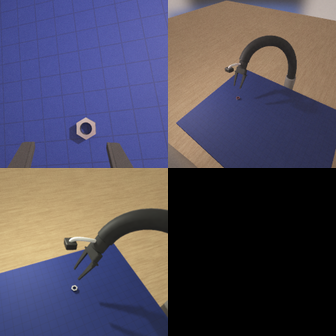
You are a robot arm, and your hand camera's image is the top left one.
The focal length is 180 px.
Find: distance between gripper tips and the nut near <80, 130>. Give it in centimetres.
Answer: 11.3 cm
